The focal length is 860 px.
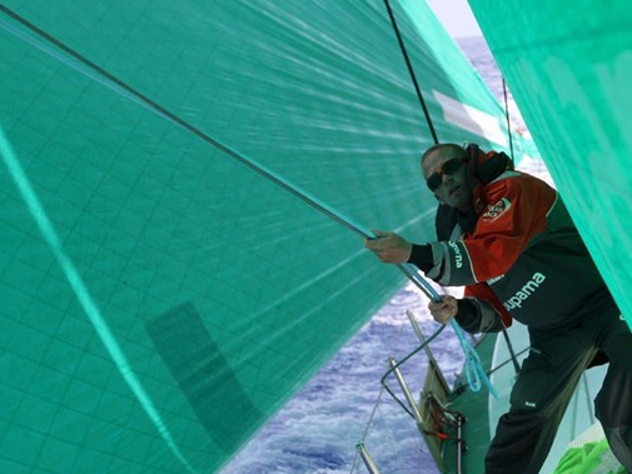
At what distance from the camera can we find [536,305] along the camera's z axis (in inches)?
65.0

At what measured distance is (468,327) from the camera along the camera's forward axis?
6.02ft

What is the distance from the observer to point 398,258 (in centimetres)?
154

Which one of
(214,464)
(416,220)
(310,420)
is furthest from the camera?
(310,420)

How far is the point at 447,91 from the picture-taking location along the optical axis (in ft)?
10.9

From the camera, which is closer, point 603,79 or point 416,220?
point 603,79

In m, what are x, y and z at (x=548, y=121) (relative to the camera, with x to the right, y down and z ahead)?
(0.17, -0.09, 0.63)

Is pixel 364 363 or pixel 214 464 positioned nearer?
pixel 214 464

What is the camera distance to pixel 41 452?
5.45 ft

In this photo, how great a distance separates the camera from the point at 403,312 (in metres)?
6.64

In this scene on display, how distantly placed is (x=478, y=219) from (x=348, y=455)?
9.92 feet

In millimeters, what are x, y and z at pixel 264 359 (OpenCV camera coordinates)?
(-127, 310, 2193)

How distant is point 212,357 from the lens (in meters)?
2.04

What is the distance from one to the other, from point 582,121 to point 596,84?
0.20 ft

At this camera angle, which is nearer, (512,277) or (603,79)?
(603,79)

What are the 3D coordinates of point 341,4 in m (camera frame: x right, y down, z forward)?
(0.08, -0.70, 2.68)

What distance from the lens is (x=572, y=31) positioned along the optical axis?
1.57 ft

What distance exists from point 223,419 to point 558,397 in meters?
0.79

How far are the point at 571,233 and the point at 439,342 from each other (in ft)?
13.3

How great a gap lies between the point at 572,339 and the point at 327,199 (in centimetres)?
105

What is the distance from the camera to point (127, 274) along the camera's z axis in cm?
190

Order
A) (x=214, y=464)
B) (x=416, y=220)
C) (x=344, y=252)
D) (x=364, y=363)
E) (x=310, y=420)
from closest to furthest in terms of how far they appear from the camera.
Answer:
1. (x=214, y=464)
2. (x=344, y=252)
3. (x=416, y=220)
4. (x=310, y=420)
5. (x=364, y=363)

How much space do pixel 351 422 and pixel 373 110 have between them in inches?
98.4
